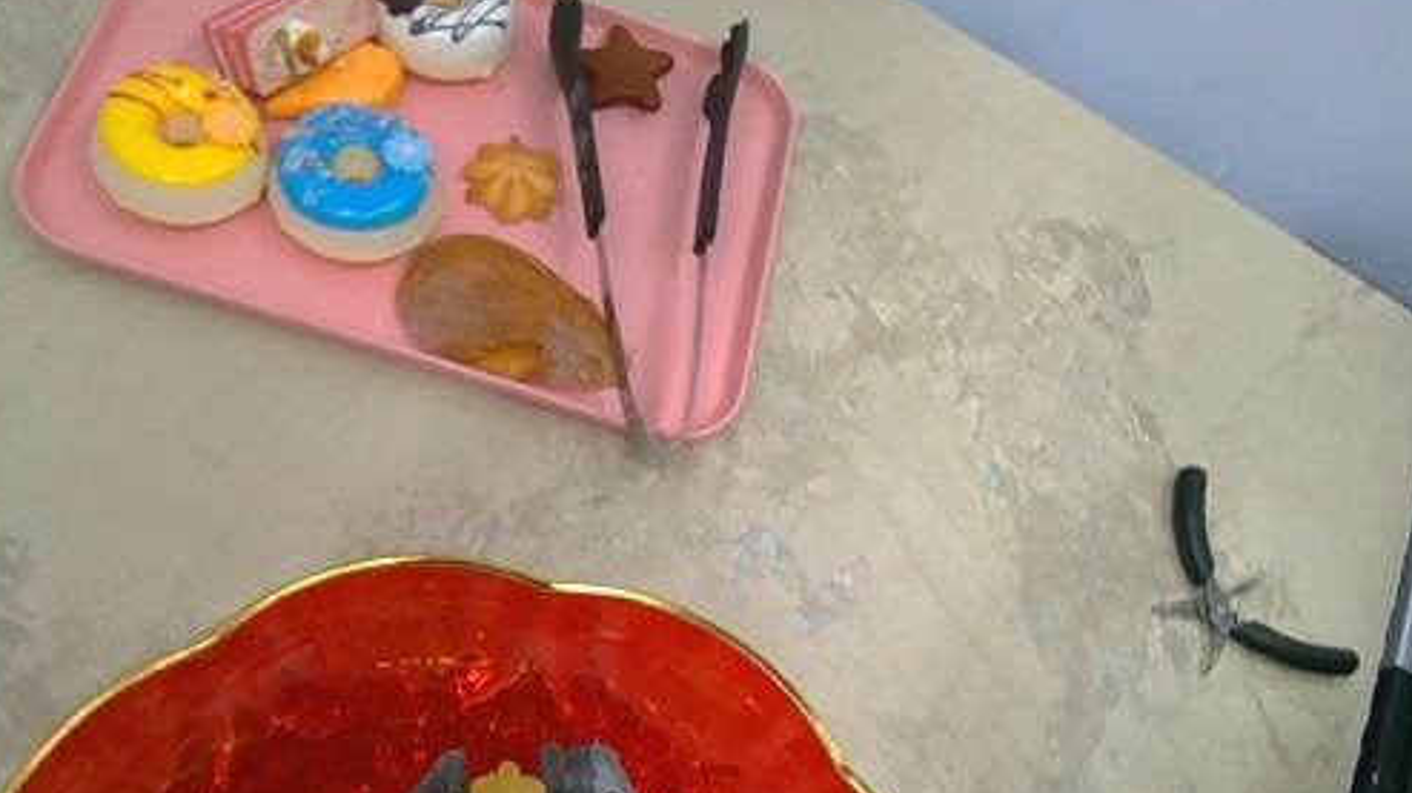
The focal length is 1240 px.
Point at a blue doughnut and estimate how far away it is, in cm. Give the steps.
Position in the image: (339, 204)
Edge pixels: (276, 167), (433, 167)
Apparent size = 433 - 276 = 157 px
Physical size ≈ 6.2 cm
Distance = focal length * physical size / apparent size = 1240 * 6.2 / 157 = 49.0 cm
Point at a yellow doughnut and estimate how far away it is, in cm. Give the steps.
Position in the image: (179, 156)
Edge pixels: (95, 144), (262, 144)
Apparent size = 262 - 95 = 167 px
Physical size ≈ 6.3 cm
Distance = focal length * physical size / apparent size = 1240 * 6.3 / 167 = 46.8 cm
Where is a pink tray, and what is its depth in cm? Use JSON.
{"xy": [227, 261], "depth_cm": 49.7}
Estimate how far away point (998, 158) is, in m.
0.631
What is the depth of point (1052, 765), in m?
0.505
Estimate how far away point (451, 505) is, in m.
0.484
